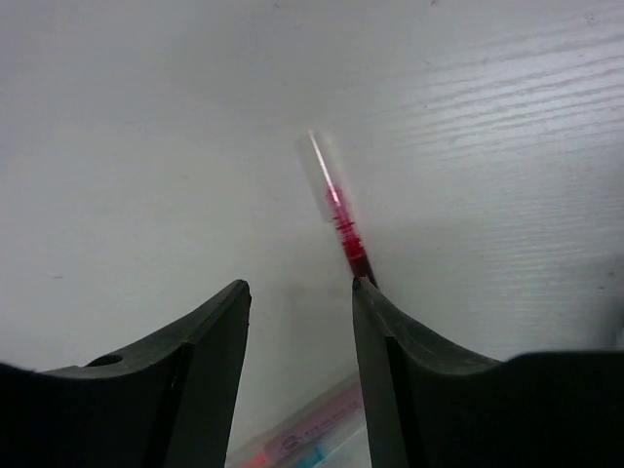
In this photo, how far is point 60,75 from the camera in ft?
0.815

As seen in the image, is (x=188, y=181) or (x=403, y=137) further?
(x=188, y=181)

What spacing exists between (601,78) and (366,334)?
145mm

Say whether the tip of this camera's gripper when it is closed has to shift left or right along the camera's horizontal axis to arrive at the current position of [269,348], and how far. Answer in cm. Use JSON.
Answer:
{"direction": "left", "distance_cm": 2.0}

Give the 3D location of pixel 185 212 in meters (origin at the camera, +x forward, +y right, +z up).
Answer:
(0.226, -0.075, 0.015)

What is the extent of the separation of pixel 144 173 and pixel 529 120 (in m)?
0.208

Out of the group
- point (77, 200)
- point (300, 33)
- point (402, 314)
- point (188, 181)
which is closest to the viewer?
point (402, 314)

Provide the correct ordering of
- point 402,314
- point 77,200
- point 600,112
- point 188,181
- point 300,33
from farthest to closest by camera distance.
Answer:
point 77,200 → point 188,181 → point 300,33 → point 600,112 → point 402,314

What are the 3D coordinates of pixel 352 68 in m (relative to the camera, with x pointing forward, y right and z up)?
(0.187, 0.019, 0.082)

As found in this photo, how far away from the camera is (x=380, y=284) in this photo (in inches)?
7.58

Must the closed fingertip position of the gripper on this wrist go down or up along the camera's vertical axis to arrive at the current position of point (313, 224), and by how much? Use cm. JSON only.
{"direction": "up", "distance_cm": 2.5}

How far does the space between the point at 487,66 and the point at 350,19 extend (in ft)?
0.224

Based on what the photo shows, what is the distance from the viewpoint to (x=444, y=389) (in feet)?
0.153

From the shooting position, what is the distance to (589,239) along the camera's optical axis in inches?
6.36

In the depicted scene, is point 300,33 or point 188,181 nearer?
point 300,33

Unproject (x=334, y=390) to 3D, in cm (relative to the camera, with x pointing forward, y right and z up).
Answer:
(20.5, 1.1, -8.2)

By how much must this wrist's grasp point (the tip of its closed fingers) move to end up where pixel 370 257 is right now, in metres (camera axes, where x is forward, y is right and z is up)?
(0.044, 0.034, 0.009)

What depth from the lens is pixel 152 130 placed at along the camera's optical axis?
22.9 cm

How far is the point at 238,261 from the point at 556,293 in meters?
0.157

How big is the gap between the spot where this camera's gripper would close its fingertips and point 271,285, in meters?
0.066

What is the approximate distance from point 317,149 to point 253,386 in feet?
0.455

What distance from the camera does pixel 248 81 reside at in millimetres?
205

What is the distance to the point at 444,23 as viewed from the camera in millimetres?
172

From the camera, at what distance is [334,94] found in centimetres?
19.1

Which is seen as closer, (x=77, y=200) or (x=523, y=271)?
(x=523, y=271)

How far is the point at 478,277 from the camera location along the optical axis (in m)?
0.177

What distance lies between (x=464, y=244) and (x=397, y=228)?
0.104ft
